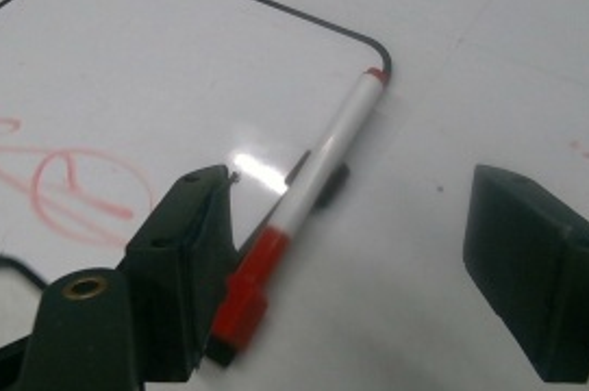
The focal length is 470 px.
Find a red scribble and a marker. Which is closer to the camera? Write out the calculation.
Red scribble: at (74, 211), depth ≈ 17.6 cm
Marker: at (240, 311), depth ≈ 14.1 cm
Depths: 14.1 < 17.6
Closer: marker
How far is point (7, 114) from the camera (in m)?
0.207
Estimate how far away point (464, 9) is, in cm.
22.3
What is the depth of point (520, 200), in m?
0.087
